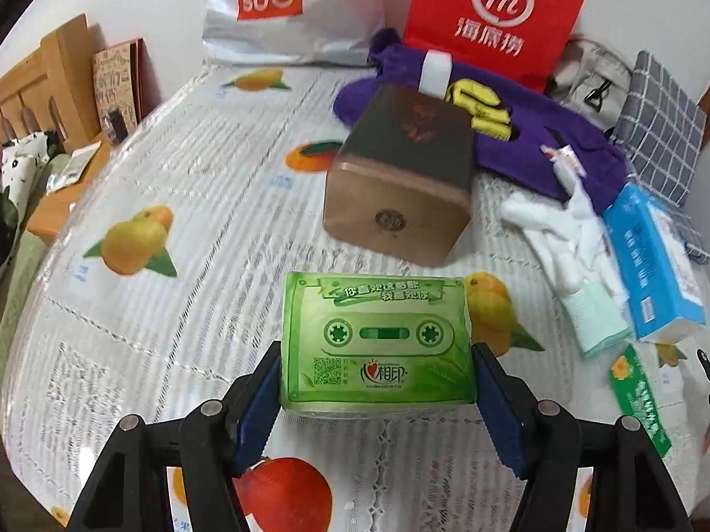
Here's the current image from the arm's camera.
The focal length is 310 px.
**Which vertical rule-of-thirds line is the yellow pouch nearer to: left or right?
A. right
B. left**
A. right

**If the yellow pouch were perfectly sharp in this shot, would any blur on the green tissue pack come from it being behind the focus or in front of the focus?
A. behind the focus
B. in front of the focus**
B. in front of the focus

